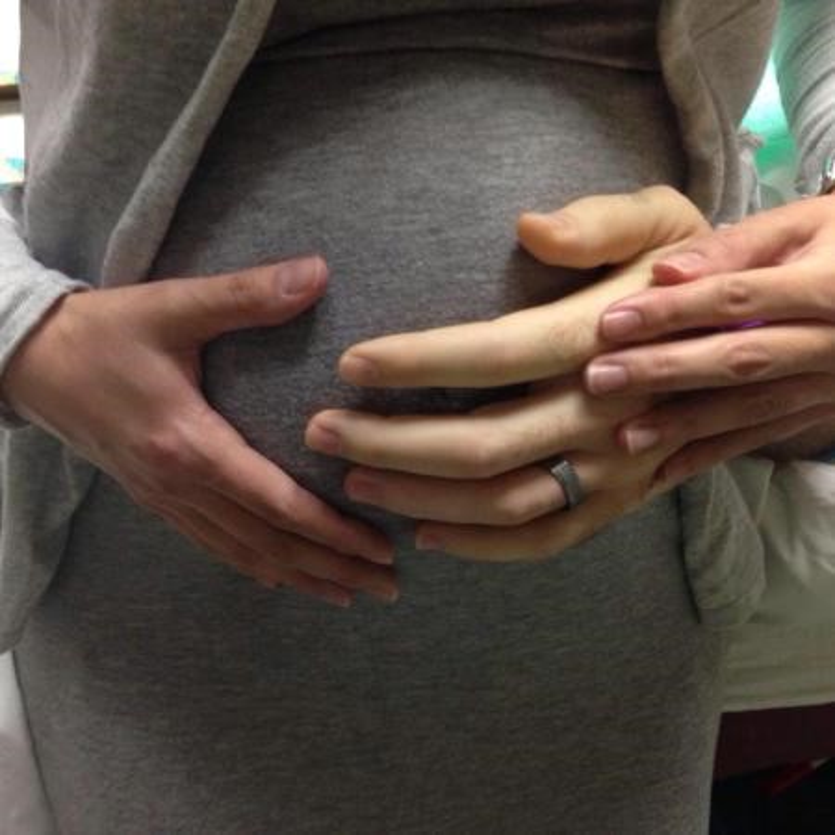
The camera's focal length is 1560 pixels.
Relative to the camera, point 260,433 sits at a depth of 66.9 centimetres.
The z-distance from the camera to the silver ring is 64.6 centimetres.
The straight-line distance between point 756,464 and the silver ring near 566,481 is 24.4 centimetres.
Point 2,284 lies at roughly 69.9 centimetres from the camera.
